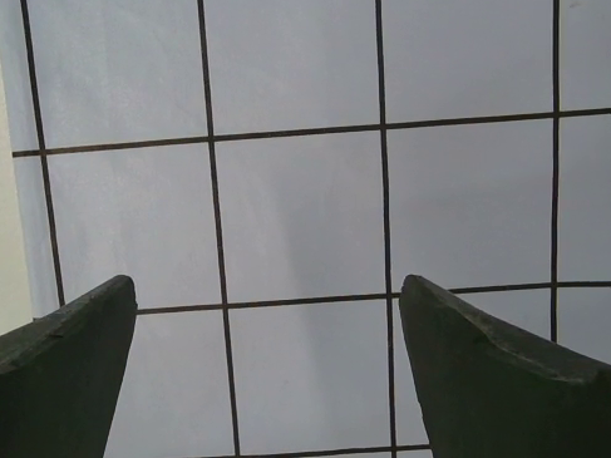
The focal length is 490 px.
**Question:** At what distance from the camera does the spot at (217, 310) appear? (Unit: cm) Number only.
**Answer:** 24.5

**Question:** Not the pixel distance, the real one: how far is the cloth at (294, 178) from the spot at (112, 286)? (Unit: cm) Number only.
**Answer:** 12.6

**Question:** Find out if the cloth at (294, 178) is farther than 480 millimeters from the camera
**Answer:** No

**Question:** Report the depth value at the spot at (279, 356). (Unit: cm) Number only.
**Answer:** 25.0

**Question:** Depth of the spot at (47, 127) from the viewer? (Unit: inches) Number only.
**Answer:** 9.0

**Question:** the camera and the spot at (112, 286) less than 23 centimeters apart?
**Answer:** Yes

